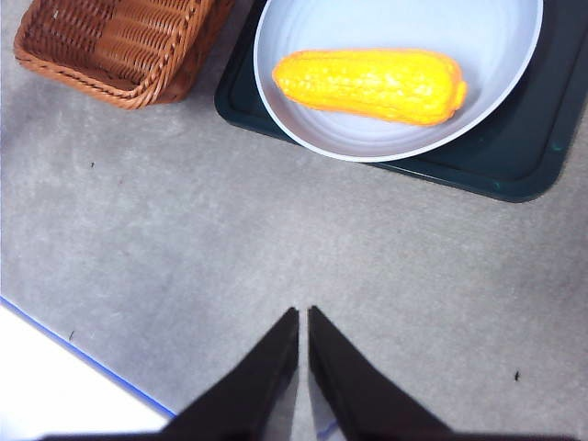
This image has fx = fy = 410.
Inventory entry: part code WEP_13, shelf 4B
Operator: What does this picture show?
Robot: A yellow ear of corn lies in a pale round dish on a dark tray, with part of a brown woven basket nearby on a grey surface and dark gripper fingers at the bottom edge.
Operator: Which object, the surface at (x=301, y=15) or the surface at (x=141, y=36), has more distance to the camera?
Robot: surface at (x=141, y=36)
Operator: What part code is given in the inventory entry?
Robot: WEP_13
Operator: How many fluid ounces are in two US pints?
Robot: Two US pints are 32 US fluid ounces.
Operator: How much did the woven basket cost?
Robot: Can't tell from the photo.
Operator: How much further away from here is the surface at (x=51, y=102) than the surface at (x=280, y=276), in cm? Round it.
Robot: 13
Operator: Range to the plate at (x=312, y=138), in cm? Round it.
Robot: 30
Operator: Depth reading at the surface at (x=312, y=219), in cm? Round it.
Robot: 31
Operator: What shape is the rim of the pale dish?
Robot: The rim of the pale dish looks round.
